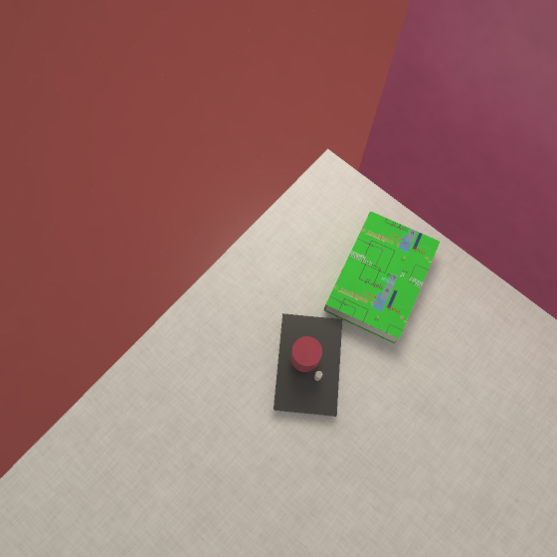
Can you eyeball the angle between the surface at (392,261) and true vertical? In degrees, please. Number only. 90
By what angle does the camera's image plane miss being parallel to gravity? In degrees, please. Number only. 70
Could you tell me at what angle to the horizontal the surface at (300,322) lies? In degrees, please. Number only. 0
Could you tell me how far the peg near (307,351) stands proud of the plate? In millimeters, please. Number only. 50
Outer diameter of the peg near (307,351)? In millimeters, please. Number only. 45
